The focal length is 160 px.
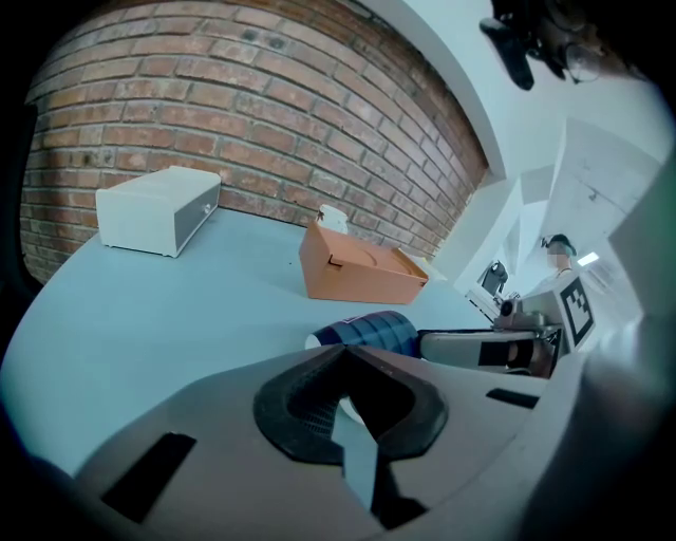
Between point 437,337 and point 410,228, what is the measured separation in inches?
25.45

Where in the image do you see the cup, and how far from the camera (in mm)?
(370, 329), 129 mm

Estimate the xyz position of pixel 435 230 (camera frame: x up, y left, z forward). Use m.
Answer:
(0.205, -0.497, 0.755)

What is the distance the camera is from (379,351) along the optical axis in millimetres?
96

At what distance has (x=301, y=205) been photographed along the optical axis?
0.43 metres

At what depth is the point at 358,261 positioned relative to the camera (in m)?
0.24

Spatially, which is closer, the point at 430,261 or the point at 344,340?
the point at 344,340

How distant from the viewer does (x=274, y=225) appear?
393mm

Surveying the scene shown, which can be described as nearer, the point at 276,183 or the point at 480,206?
the point at 276,183

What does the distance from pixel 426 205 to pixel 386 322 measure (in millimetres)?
676

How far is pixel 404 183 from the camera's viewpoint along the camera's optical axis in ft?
1.70

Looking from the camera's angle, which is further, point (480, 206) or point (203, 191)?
point (480, 206)

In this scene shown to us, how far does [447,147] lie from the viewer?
479mm

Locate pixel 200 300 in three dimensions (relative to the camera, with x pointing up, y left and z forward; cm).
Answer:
(-3.5, 16.1, 14.6)

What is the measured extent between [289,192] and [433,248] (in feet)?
2.67

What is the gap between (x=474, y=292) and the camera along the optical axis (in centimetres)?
101.1

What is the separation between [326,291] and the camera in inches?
9.23

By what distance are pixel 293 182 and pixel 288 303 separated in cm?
33.9
